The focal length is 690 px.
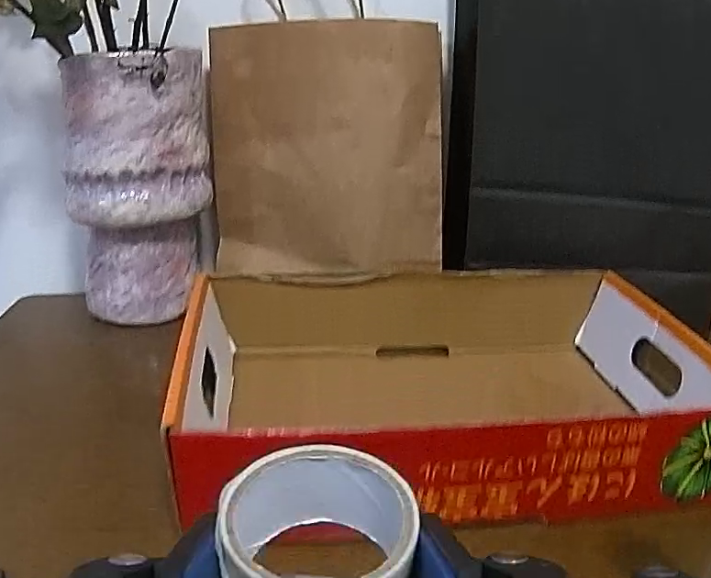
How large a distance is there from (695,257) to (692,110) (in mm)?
136

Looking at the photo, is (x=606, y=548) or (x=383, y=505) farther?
(x=606, y=548)

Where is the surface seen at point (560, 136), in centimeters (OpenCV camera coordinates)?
(17.3, -13.1, 55.3)

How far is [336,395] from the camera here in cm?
48.4

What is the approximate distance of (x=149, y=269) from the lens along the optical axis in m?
0.580

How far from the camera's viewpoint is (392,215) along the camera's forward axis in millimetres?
607

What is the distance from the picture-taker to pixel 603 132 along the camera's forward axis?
552 millimetres

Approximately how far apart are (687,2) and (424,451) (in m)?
0.468

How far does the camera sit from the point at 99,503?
0.352 m

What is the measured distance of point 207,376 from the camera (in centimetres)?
41.0

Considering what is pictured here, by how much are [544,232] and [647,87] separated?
0.526 feet

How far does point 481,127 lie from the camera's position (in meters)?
0.550

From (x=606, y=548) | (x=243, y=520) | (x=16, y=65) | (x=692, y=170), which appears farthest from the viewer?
(x=16, y=65)

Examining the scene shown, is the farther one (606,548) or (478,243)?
(478,243)

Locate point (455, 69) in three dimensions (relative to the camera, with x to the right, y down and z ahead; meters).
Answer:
(0.094, -0.205, 0.612)

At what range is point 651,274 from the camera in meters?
0.589

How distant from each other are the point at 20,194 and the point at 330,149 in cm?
33.8

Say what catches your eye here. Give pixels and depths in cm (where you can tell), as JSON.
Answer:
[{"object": "open red cardboard box", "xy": [416, 474]}, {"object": "brown paper bag", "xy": [326, 144], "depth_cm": 59.5}, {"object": "black paper bag", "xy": [594, 135], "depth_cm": 55.2}]
